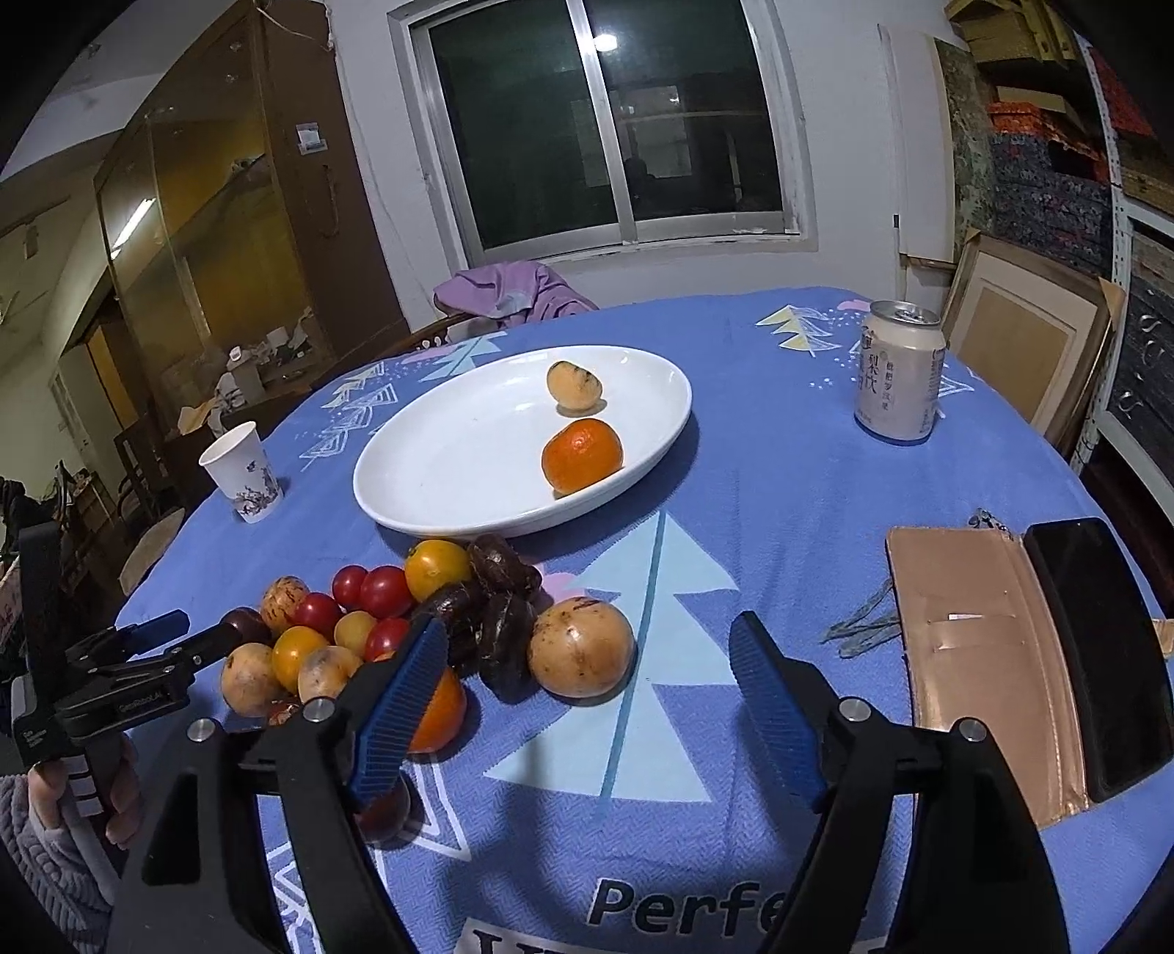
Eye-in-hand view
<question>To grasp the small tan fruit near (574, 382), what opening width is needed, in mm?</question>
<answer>46 mm</answer>
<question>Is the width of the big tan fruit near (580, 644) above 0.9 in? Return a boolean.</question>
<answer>True</answer>
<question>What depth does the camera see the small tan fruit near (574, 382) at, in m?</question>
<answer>0.341 m</answer>
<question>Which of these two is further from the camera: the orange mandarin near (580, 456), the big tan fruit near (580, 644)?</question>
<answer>The orange mandarin</answer>
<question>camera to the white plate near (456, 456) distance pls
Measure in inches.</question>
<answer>13.9 in</answer>
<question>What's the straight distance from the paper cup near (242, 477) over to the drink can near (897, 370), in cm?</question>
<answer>53.6 cm</answer>
